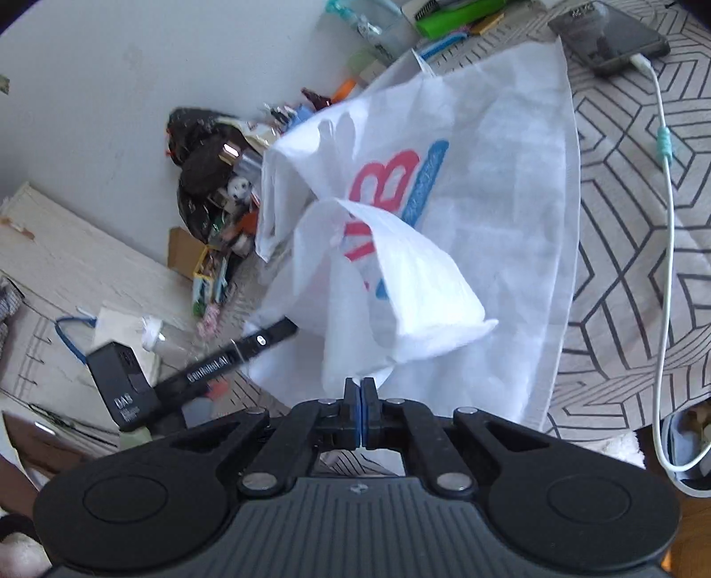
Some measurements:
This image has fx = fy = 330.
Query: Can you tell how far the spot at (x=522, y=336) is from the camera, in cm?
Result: 15.9 centimeters.
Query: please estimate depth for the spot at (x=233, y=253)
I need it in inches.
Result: 32.0 inches.
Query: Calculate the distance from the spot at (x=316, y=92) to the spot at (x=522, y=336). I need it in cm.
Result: 72.0 centimeters.
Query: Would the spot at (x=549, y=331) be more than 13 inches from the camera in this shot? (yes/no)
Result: No.
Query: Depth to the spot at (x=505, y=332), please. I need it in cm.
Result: 16.6 centimeters.
